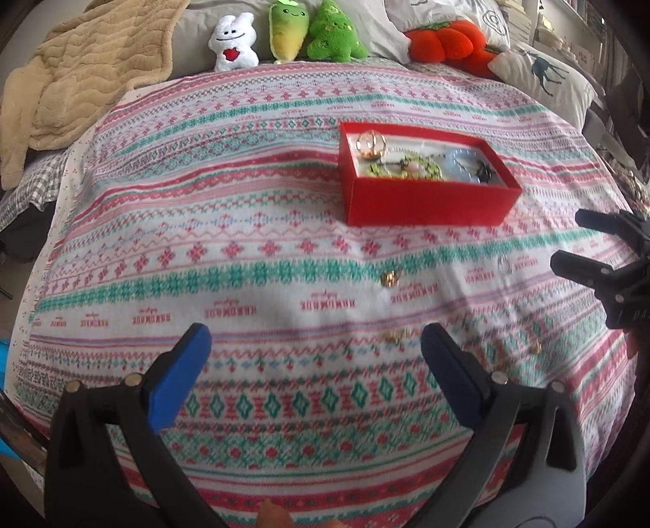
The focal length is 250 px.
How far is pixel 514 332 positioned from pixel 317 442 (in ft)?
0.586

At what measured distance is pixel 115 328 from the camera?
156mm

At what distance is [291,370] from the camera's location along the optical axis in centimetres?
14.7

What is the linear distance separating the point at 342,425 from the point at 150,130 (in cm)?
48.5

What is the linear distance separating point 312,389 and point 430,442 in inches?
3.36

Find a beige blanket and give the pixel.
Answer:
(73, 73)

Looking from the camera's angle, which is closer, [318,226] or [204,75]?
[318,226]

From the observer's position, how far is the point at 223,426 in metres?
0.122

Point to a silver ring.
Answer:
(505, 266)

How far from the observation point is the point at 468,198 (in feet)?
0.617

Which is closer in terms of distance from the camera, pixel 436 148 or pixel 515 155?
pixel 436 148

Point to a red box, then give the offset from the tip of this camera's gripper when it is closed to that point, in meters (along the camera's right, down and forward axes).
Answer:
(423, 203), offset (0.093, -0.080, 0.065)

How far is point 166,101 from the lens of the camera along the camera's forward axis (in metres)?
0.345

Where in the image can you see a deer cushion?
[549,77]

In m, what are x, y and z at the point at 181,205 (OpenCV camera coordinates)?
(-0.132, -0.050, 0.219)

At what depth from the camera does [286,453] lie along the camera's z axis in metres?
0.113

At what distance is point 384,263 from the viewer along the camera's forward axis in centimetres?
19.9

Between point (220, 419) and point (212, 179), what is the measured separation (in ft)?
0.723

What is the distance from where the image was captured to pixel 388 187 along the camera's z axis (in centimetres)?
18.2

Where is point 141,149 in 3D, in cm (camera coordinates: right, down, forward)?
(-28.8, -17.9, 31.7)

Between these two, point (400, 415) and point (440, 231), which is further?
point (440, 231)
